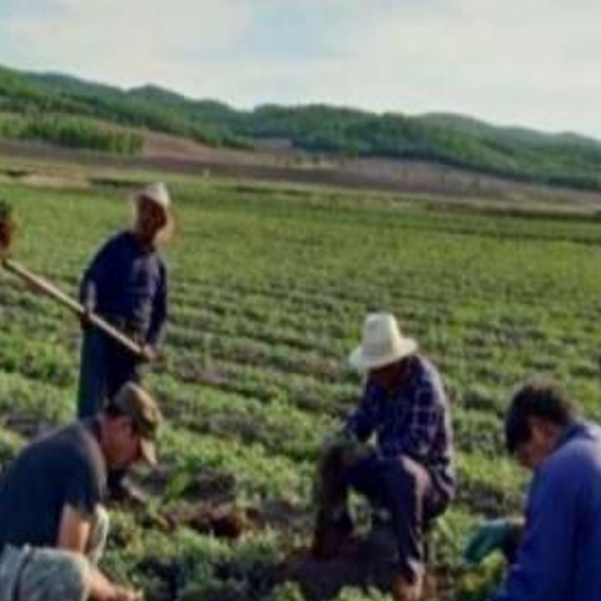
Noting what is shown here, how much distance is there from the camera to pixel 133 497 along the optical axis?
28.4ft

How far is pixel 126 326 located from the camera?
8570 millimetres

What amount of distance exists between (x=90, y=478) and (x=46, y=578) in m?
0.48

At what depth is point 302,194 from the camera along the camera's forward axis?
7115 centimetres

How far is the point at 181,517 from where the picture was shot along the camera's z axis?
8442mm

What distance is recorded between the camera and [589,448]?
193 inches

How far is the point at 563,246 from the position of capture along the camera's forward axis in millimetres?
41357

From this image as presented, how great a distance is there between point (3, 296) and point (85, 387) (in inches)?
443

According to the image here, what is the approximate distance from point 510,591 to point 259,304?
16144mm

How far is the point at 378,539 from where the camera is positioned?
7.57 metres

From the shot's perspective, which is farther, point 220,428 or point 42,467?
point 220,428

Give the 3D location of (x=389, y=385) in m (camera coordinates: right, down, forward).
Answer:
(0.49, 0.47, 7.13)

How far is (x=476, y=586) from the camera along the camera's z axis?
693 cm

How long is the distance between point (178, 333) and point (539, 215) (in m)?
48.9

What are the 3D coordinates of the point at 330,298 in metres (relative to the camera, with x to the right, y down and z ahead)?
(0.53, -0.03, 22.76)

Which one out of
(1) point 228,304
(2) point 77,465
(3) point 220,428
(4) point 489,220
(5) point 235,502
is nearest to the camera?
(2) point 77,465

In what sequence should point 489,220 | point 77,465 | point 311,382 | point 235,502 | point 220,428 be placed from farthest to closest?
1. point 489,220
2. point 311,382
3. point 220,428
4. point 235,502
5. point 77,465

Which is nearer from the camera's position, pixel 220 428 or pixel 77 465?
pixel 77 465

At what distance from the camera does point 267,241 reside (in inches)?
1413

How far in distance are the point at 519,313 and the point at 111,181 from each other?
1802 inches

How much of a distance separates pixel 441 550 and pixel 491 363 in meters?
8.52

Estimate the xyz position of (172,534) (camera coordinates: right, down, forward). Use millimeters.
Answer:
(-808, 1479, 8041)

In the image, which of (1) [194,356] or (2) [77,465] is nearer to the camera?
(2) [77,465]
